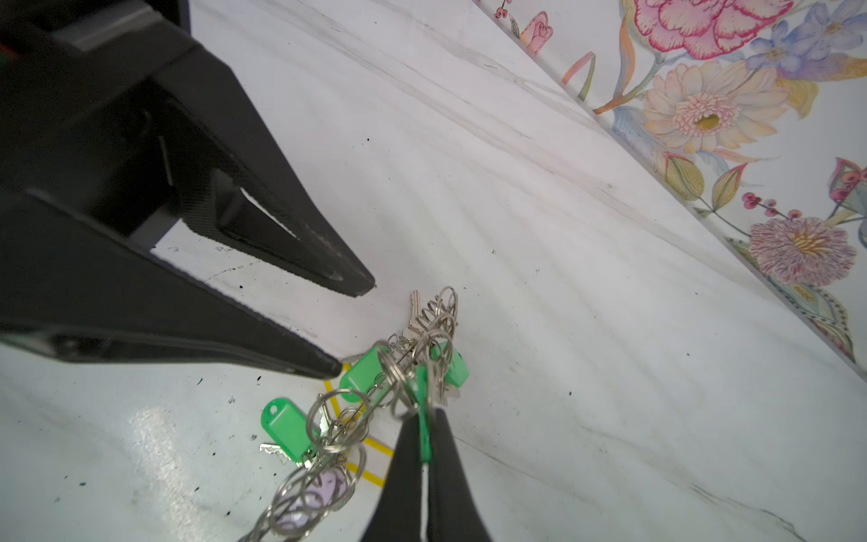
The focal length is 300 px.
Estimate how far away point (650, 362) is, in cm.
30.0
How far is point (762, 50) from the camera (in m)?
0.324
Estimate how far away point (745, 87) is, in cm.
34.5
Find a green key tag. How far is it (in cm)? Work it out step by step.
Pixel: (284, 420)
Opposite edges: (267, 403), (309, 450)
Apparent span = sqrt((309 - 267)**2 + (450 - 403)**2) = 63 px
True span ~ 4.4 cm
Depth = focal length * true span / apparent span = 300 * 4.4 / 63 = 21.0 cm
